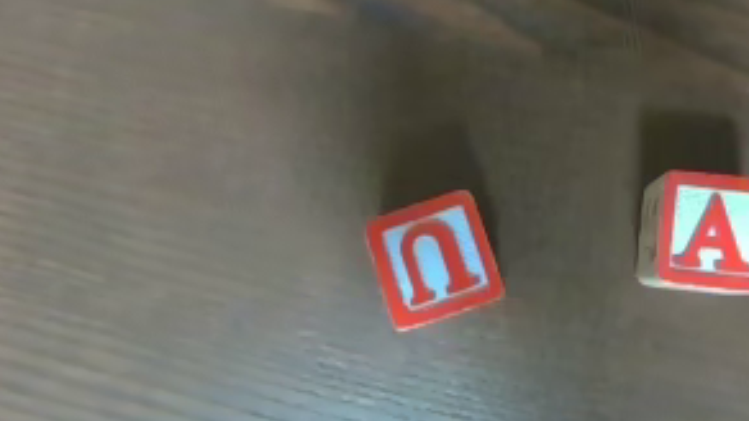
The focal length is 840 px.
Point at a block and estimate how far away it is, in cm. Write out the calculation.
Position in the image: (427, 240)
Edge pixels: (377, 279), (489, 242)
Apparent size = sqrt((489 - 377)^2 + (279 - 242)^2) = 118 px
True size ≈ 3.1 cm
Distance from the camera = focal length * true size / apparent size = 840 * 3.1 / 118 = 22.1 cm
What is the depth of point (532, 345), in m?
0.244
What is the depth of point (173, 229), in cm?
25.1
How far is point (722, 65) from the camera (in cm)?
25.4
